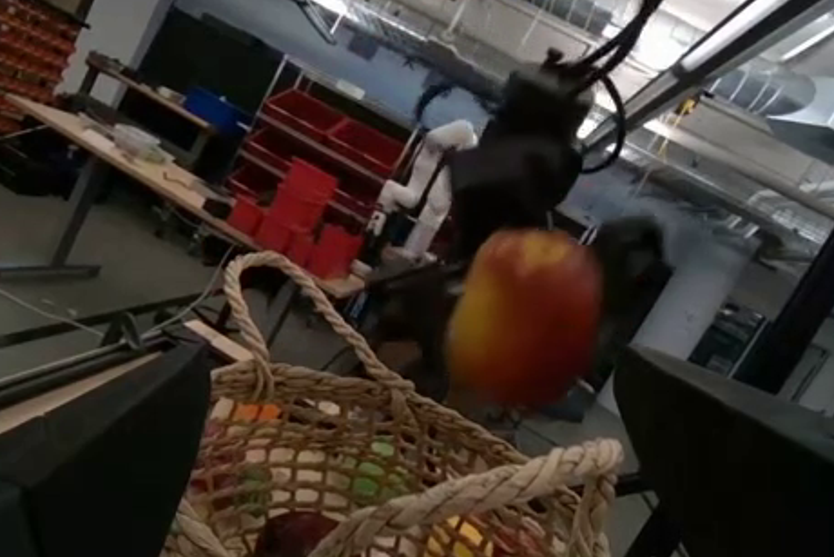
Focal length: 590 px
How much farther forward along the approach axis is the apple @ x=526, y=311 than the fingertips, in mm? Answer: approx. 160 mm
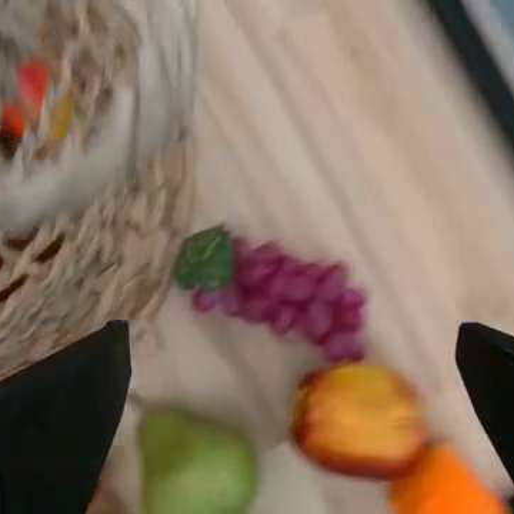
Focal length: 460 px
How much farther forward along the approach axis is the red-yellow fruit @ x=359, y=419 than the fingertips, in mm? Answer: approx. 136 mm
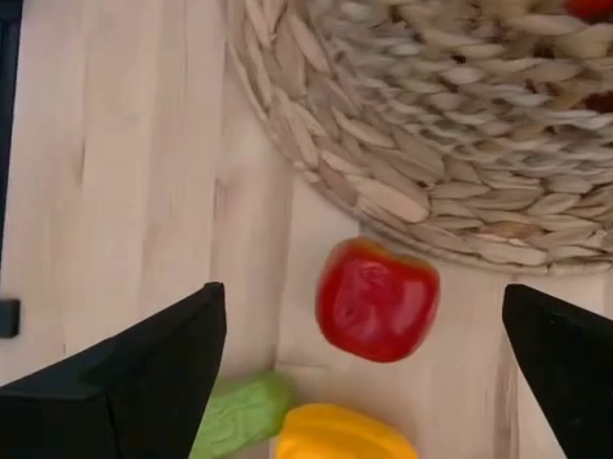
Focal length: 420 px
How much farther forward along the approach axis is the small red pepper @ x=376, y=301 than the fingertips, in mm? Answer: approx. 80 mm
